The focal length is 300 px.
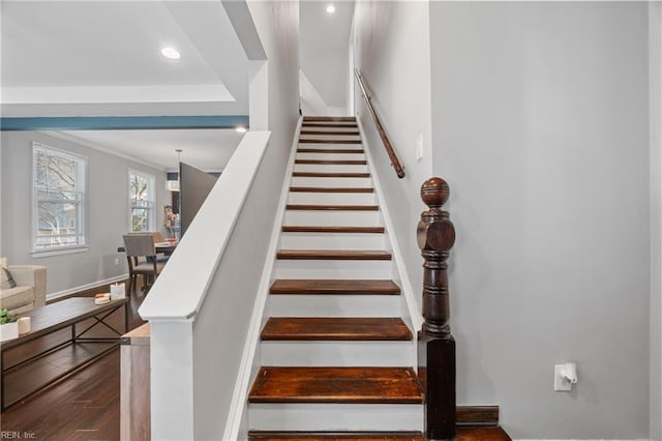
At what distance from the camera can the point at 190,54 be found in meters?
2.96

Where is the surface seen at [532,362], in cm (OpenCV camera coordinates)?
(88, 62, 131)

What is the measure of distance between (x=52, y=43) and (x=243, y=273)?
10.3 ft

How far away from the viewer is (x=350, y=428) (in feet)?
4.25

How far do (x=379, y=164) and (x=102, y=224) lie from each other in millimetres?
5945

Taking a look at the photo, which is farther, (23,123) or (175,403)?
(23,123)

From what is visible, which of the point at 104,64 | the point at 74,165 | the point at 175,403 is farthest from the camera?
the point at 74,165

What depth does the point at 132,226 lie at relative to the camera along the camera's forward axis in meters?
6.82

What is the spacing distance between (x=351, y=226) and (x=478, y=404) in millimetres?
1425

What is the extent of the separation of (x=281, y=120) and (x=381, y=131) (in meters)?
0.96

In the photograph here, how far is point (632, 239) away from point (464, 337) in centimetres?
85

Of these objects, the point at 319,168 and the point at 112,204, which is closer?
the point at 319,168

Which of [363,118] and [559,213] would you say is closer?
[559,213]

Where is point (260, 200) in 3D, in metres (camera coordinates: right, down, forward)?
(-0.41, -0.12, 1.75)

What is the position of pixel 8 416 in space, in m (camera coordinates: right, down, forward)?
(-2.03, 1.23, 1.90)

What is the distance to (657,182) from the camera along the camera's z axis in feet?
4.24

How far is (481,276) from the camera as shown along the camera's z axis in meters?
1.31

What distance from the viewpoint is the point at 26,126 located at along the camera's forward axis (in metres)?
4.05

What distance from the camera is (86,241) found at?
5.56m

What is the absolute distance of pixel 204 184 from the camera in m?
1.77

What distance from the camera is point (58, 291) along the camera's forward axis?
16.3 ft

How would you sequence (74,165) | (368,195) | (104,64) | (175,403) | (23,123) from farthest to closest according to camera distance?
1. (74,165)
2. (23,123)
3. (104,64)
4. (368,195)
5. (175,403)

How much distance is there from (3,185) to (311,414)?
18.7 ft
